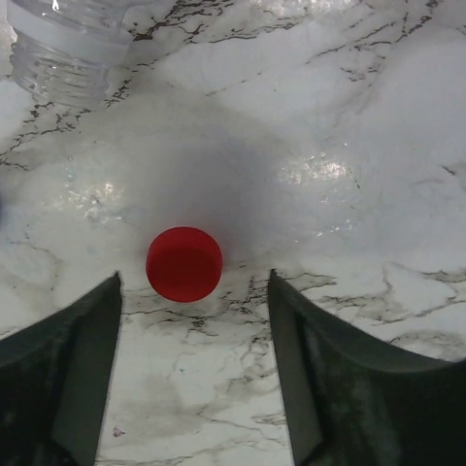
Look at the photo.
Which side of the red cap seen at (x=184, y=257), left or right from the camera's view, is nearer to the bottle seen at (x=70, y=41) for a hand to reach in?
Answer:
left
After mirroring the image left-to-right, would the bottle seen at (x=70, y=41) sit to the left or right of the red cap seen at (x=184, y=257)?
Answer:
right
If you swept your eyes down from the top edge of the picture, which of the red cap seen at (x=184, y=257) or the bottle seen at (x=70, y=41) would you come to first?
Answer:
the bottle
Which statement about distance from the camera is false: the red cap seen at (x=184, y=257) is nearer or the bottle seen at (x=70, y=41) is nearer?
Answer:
the red cap is nearer
